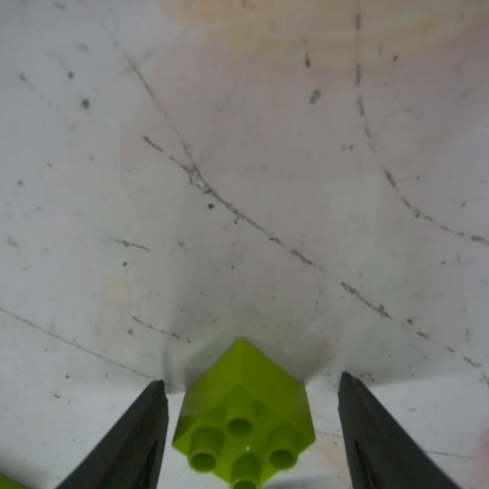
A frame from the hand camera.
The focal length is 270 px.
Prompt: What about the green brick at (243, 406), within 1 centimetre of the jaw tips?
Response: No.

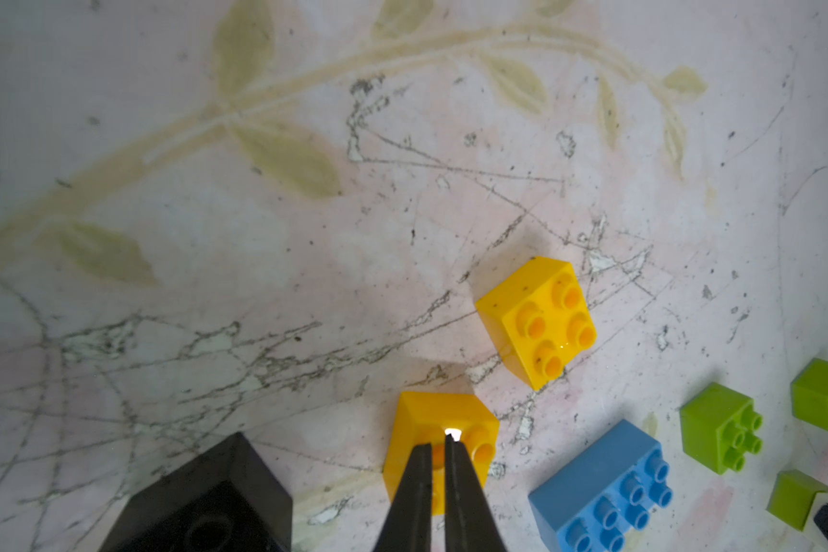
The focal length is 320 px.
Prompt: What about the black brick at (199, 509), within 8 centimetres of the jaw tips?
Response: Yes.

